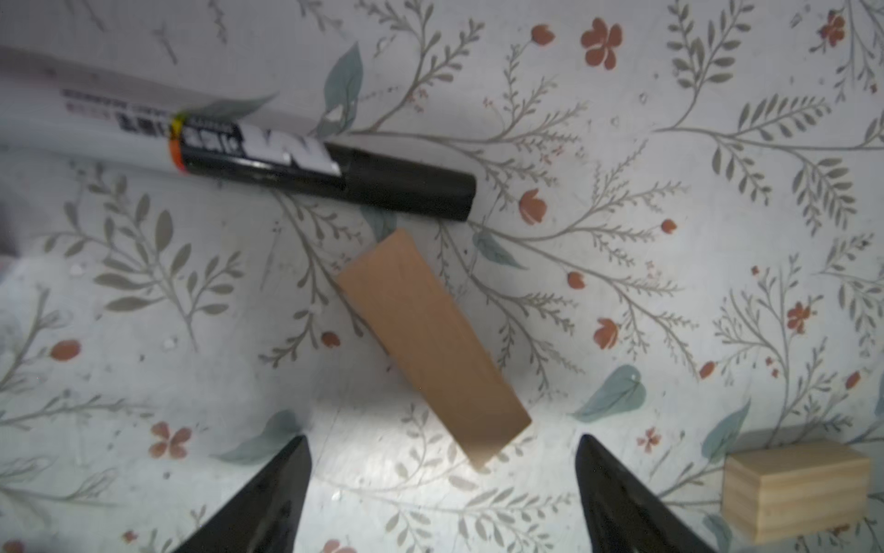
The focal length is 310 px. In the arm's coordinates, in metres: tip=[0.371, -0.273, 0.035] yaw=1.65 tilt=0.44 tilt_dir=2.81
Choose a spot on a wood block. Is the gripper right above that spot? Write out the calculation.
Wood block: pixel (430, 344)
Spot straight below the gripper: (429, 421)
Error right in the image: about -0.002 m
Error up in the image: about 0.031 m
Image right, in the arm's axes = (cos(yaw), sin(yaw)) = (cos(1.65), sin(1.65)) = (-0.079, 0.997)
Image up, in the arm's axes = (-sin(yaw), cos(yaw)) = (-0.997, -0.079)
Move = error right * image right + error up * image up = -0.002 * (-0.079, 0.997) + 0.031 * (-0.997, -0.079) = (-0.031, -0.004) m
New position = tip + move = (0.371, -0.273) + (-0.031, -0.004) = (0.340, -0.277) m
Distance to move = sqrt((-0.031)^2 + (-0.004)^2) = 0.031 m
Lined up (within 0.02 m)? 0.031 >= 0.02, so no
